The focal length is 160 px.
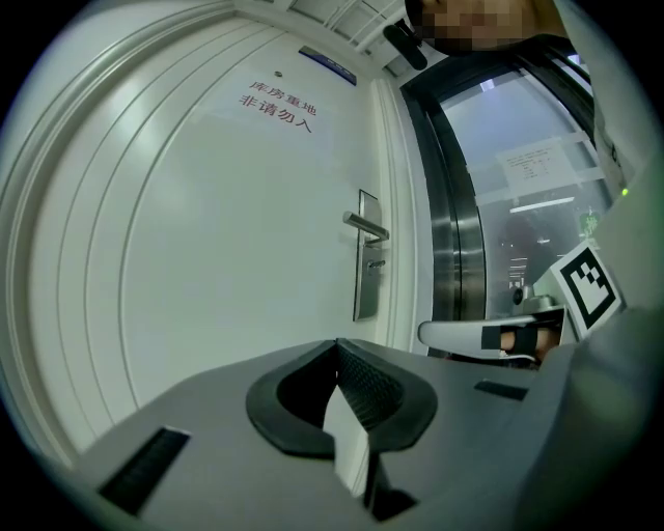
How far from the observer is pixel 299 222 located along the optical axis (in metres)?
0.287

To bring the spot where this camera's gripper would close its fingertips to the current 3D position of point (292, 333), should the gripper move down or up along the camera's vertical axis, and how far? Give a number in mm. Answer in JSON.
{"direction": "down", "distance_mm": 71}

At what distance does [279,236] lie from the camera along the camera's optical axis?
26.4 centimetres

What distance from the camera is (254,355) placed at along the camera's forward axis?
22.1cm

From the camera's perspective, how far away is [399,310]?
1.258ft

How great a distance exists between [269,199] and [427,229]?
55.8cm

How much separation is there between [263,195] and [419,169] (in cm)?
66.4

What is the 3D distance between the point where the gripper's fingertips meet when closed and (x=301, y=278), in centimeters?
18.6

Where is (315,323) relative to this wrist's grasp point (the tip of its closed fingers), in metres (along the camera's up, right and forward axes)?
(-0.061, -0.041, 0.181)

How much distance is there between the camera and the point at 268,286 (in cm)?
24.6

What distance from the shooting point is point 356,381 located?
8.0 cm

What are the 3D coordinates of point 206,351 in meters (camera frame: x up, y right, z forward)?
(-0.132, -0.190, 0.180)

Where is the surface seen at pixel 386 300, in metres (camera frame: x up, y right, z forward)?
(-0.092, 0.136, 0.381)

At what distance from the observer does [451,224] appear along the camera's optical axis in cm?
57.7

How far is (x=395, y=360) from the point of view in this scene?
7.4 cm

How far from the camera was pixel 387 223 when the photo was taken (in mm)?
411

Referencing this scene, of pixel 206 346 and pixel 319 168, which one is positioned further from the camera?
pixel 319 168

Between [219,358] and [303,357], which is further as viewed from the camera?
[219,358]

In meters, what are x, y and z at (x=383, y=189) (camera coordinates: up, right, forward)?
(0.226, 0.152, 0.433)

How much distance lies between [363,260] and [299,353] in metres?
0.298

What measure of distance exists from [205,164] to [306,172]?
0.632 feet

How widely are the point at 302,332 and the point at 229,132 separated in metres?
0.405

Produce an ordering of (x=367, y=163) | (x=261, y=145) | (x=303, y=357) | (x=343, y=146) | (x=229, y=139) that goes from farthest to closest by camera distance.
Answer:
(x=367, y=163)
(x=343, y=146)
(x=261, y=145)
(x=229, y=139)
(x=303, y=357)

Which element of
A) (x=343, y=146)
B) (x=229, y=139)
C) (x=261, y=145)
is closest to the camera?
(x=229, y=139)

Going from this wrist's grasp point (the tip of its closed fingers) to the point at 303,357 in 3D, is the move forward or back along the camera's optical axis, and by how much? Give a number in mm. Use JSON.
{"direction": "back", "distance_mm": 30}

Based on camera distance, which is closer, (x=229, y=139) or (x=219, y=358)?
(x=219, y=358)

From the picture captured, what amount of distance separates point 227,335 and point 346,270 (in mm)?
255
